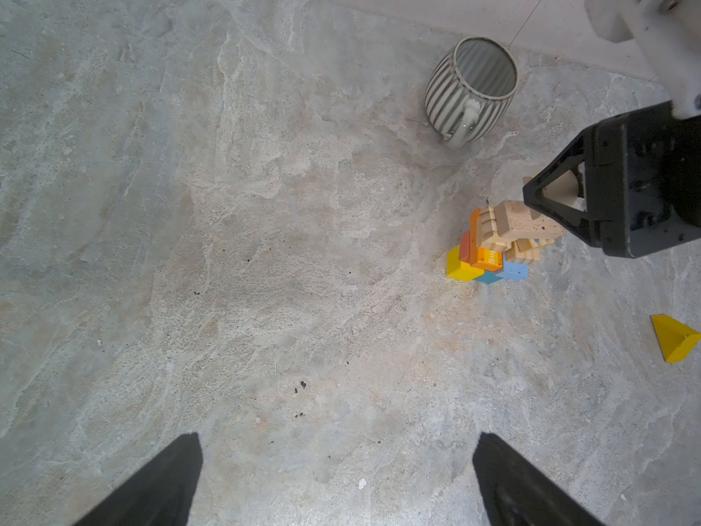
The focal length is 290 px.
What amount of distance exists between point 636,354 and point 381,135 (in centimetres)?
42.7

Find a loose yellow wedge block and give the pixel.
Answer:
(675, 339)

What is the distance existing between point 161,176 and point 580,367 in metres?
0.530

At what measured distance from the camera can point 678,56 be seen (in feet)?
0.480

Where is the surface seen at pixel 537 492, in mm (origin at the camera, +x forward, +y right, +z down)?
(68, 44, 50)

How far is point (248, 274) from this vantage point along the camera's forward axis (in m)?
0.303

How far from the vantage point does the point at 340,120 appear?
390mm

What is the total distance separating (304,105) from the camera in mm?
383

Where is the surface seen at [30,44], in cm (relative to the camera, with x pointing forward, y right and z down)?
(32.2, -35.0, -22.4)

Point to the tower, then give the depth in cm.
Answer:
(485,260), 30.6 cm

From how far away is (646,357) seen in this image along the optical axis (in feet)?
1.299

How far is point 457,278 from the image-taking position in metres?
0.360

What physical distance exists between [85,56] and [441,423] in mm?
546

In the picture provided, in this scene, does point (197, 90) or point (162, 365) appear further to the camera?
point (197, 90)

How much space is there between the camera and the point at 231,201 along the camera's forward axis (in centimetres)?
32.2

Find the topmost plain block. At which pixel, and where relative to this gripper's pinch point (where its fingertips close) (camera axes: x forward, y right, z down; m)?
(519, 222), offset (0.182, 0.156, -0.089)

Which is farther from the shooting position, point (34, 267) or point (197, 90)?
point (197, 90)

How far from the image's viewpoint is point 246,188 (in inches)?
13.03

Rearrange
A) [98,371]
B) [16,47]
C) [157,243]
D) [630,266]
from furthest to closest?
[630,266] > [16,47] > [157,243] > [98,371]

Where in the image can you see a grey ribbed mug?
[471,87]

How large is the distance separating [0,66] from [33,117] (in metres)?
0.068
